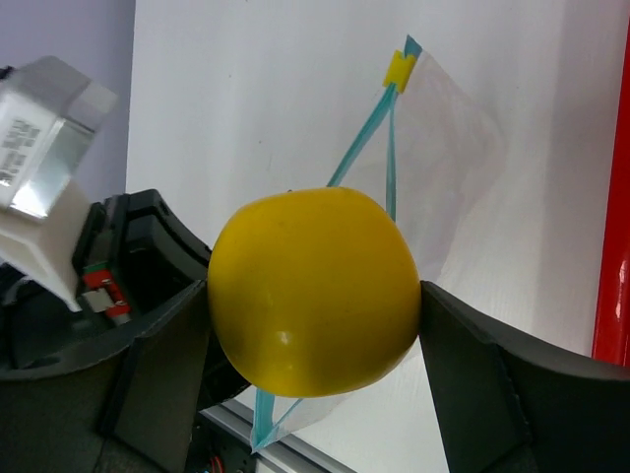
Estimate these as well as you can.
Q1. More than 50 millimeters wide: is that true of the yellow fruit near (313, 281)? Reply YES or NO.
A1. YES

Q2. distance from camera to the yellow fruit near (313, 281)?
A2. The estimated depth of the yellow fruit near (313, 281) from the camera is 117 millimeters.

